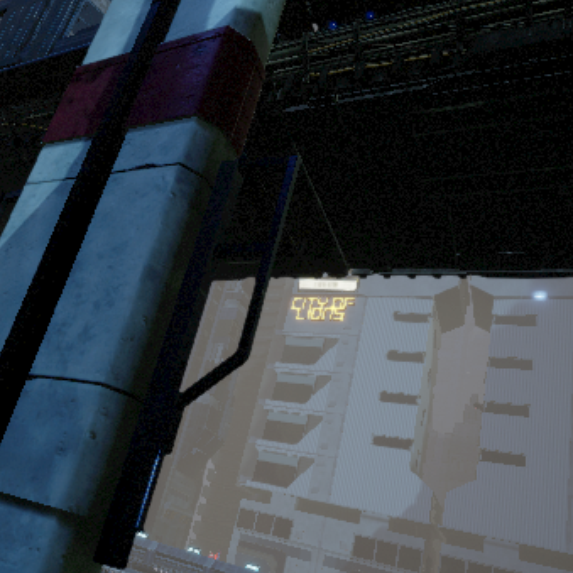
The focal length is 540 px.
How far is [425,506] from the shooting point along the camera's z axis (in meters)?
64.3

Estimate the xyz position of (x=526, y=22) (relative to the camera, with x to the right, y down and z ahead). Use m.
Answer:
(2.37, -2.61, 6.26)

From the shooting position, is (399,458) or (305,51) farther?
(399,458)

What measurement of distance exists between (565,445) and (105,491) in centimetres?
7004

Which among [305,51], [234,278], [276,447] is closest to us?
[305,51]

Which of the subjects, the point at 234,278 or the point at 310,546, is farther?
the point at 310,546

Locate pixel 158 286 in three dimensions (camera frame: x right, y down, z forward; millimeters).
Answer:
(-1027, 18, 4182)

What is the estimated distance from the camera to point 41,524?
3.29m

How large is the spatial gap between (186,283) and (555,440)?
69507 millimetres

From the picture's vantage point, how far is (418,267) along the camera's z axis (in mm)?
10045

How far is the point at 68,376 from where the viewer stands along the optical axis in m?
3.83

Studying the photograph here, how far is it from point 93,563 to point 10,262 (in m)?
2.82

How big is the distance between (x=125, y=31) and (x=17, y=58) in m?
3.89

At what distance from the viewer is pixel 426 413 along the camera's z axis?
77969mm

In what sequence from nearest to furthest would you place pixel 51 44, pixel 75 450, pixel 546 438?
pixel 75 450 → pixel 51 44 → pixel 546 438

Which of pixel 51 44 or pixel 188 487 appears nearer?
pixel 51 44

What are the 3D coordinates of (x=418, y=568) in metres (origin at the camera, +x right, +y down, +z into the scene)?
(14.82, 32.54, 60.95)

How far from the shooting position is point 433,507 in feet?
218

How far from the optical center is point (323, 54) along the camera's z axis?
23.0ft

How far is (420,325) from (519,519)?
26963 mm

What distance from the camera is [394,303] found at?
80.1 meters

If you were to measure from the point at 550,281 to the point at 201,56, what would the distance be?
7696cm

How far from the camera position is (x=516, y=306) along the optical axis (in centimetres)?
7410
